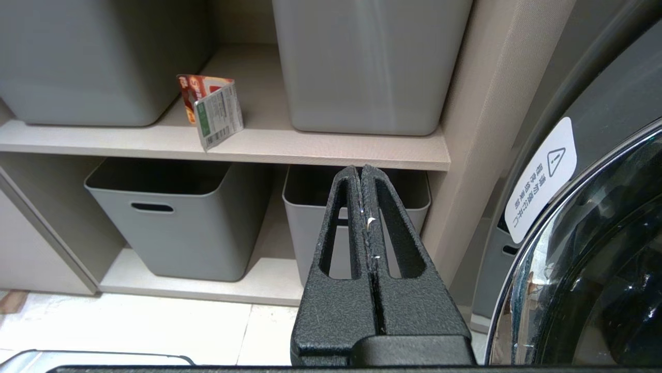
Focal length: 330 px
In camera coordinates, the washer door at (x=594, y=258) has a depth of 19.5 cm.
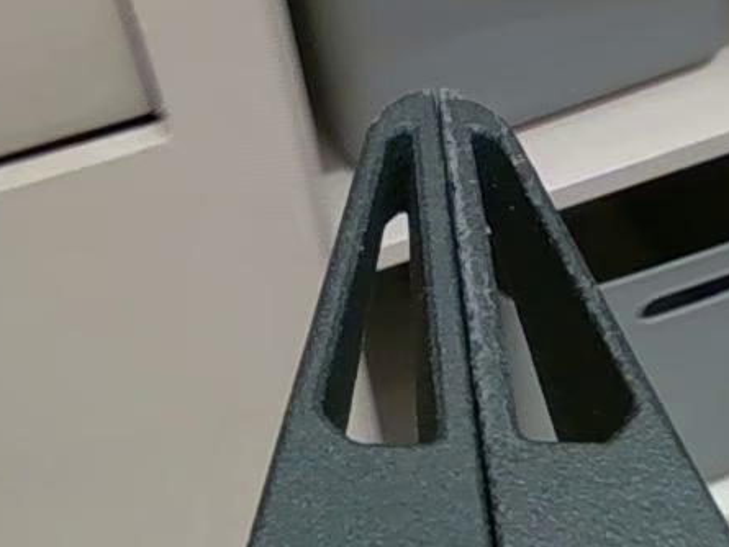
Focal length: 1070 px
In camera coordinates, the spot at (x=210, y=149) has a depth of 45.0 cm.
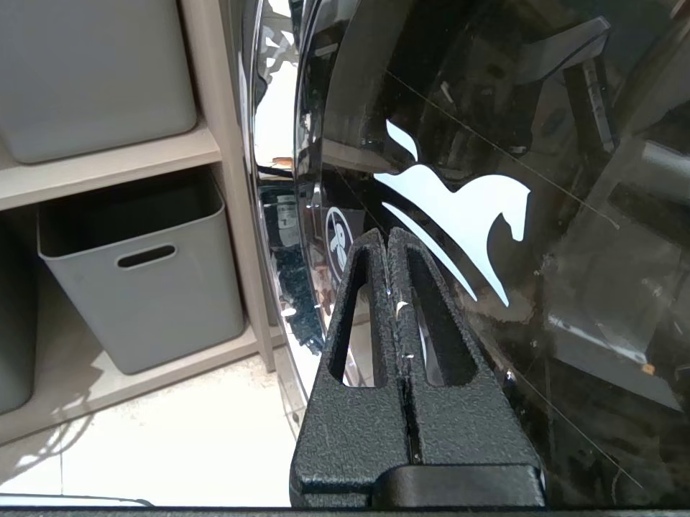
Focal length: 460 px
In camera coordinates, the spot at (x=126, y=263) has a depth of 66.3 cm.
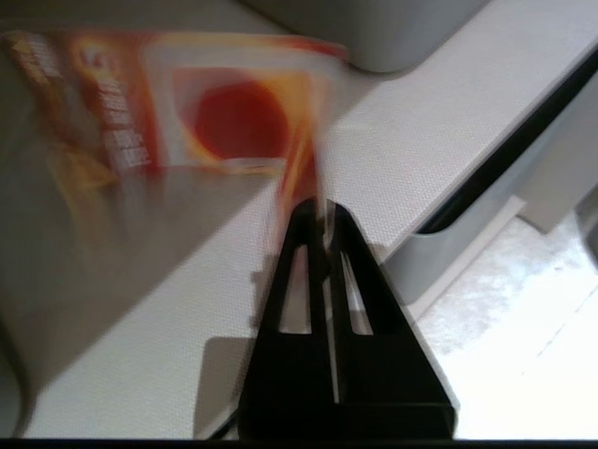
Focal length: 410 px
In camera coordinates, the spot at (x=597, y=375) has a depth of 55.7 cm.
